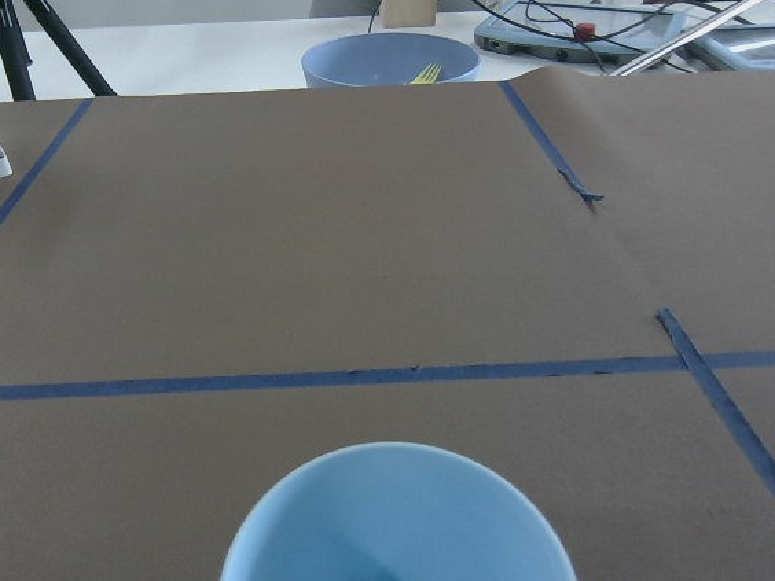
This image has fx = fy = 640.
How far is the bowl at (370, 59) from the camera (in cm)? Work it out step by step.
Real size ~ 19.8 cm
Edge pixels: (301, 61), (478, 56)
Size in the image = sqrt((478 - 301)**2 + (61 - 56)**2) = 177 px
Depth = focal length * real size / size in the image = 640 * 19.8 / 177 = 71.6 cm
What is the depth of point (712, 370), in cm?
30.3
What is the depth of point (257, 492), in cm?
25.8
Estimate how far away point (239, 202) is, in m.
0.447
